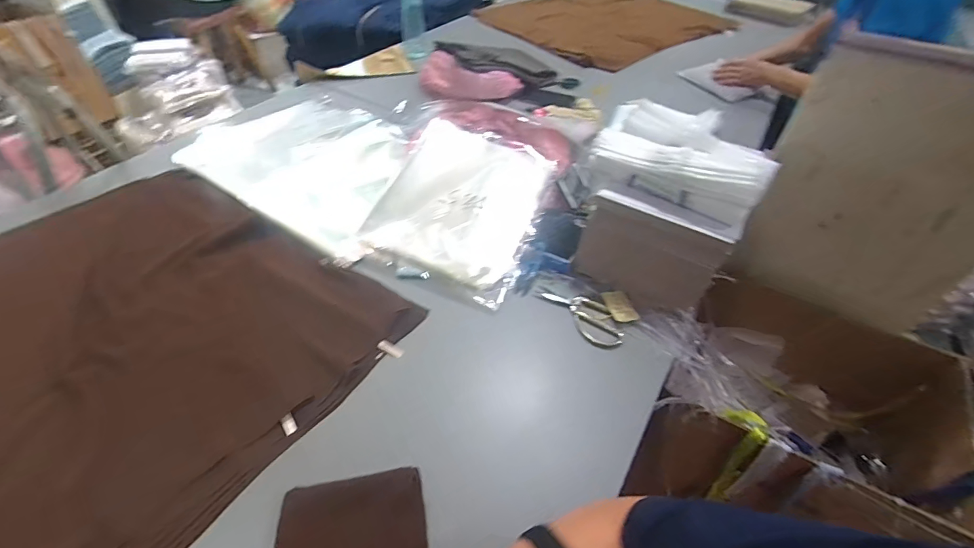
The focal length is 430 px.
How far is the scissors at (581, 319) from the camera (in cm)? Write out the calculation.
Edge pixels: (550, 292), (614, 348)
True span across the line of sight: about 13.9 cm
Span in the image = sqrt((614 - 550)^2 + (348 - 292)^2) = 85 px
Distance = focal length * true span / span in the image = 430 * 13.9 / 85 = 70.3 cm
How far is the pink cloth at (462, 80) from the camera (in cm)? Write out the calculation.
Edge pixels: (423, 63), (518, 93)
True span across the line of sight: about 27.5 cm
Span in the image = sqrt((518 - 423)^2 + (93 - 63)^2) = 100 px
Distance = focal length * true span / span in the image = 430 * 27.5 / 100 = 118.2 cm
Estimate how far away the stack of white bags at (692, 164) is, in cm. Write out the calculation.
Edge pixels: (599, 132), (767, 187)
True span across the line of sight: about 27.5 cm
Span in the image = sqrt((767 - 599)^2 + (187 - 132)^2) = 177 px
Distance = focal length * true span / span in the image = 430 * 27.5 / 177 = 66.8 cm
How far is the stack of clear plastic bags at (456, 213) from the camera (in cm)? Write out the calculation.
Edge pixels: (500, 137), (432, 272)
True span across the line of sight: about 28.3 cm
Span in the image = sqrt((500 - 432)^2 + (272 - 137)^2) = 151 px
Distance = focal length * true span / span in the image = 430 * 28.3 / 151 = 80.6 cm
